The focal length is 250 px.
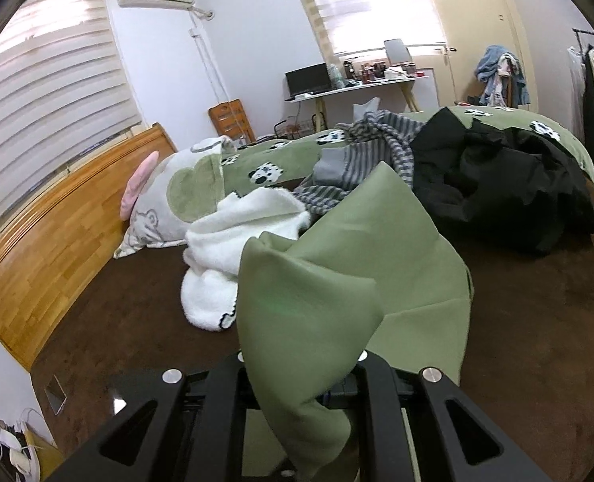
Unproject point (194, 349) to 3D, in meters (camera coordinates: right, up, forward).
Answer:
(-0.195, -0.206, 0.407)

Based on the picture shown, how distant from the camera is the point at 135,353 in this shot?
1.402ft

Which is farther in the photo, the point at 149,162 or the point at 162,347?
the point at 149,162

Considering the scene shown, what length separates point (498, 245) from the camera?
340mm

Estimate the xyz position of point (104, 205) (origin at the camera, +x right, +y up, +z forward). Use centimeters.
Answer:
(-94.9, 18.3, 93.1)

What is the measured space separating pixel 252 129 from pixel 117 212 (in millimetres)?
1642

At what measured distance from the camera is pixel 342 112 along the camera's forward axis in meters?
1.806

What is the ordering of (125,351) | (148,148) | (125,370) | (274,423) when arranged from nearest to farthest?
(274,423)
(125,370)
(125,351)
(148,148)

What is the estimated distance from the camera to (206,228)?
0.557 m

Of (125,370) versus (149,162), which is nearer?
(125,370)

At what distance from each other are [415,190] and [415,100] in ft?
5.855

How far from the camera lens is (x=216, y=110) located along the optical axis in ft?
6.121

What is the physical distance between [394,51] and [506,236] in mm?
1808

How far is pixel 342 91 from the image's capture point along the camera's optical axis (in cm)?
152.6

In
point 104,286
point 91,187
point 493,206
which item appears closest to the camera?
point 493,206

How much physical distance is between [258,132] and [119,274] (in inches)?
75.79

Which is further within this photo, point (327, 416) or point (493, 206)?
point (493, 206)

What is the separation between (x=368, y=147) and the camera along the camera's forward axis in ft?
1.965

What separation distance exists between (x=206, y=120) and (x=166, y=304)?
1779 mm

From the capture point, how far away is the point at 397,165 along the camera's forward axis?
48.2 centimetres

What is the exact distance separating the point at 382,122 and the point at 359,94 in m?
1.427

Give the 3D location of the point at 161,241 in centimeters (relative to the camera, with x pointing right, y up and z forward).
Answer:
(-52.2, 0.0, 84.1)

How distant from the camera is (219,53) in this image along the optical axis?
5.805 ft
